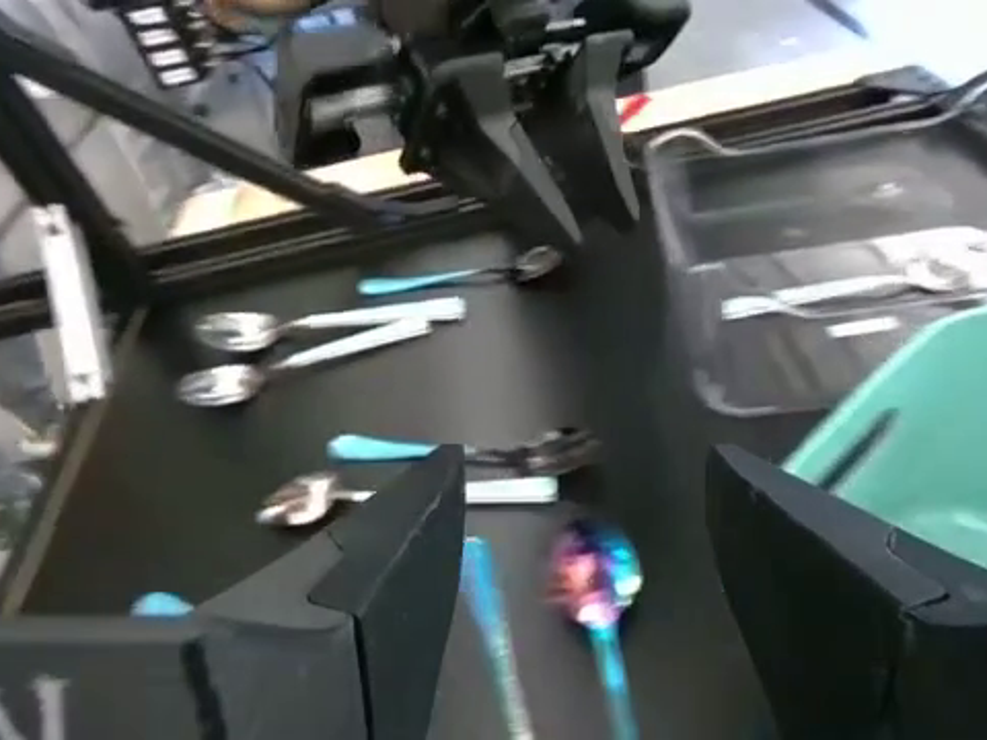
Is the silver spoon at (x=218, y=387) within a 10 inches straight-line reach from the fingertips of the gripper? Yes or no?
no
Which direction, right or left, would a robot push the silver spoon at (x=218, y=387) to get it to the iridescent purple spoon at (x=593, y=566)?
right
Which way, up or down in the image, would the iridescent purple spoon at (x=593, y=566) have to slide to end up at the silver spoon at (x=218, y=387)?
up
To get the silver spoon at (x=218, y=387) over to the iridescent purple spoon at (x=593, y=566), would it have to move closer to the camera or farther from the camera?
closer
